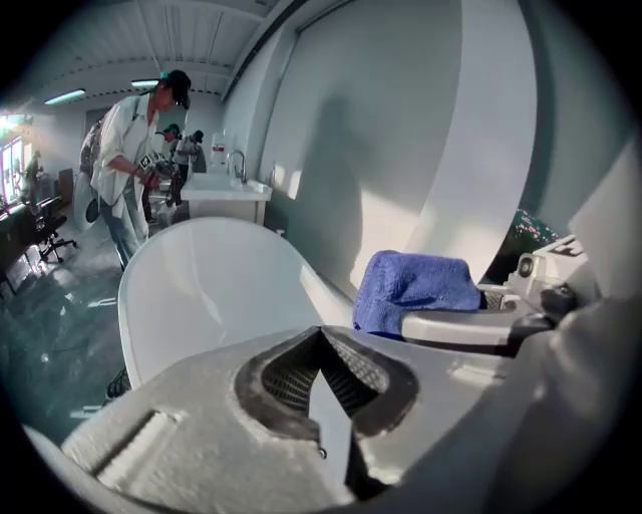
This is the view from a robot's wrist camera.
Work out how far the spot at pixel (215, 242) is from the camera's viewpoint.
Somewhere near 60.2 cm.
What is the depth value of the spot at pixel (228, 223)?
66.0 cm.
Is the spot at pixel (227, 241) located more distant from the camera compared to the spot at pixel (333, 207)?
No.
